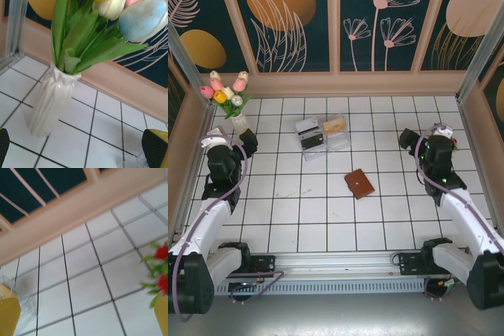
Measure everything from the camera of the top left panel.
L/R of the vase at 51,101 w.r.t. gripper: left
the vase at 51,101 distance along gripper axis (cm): 12
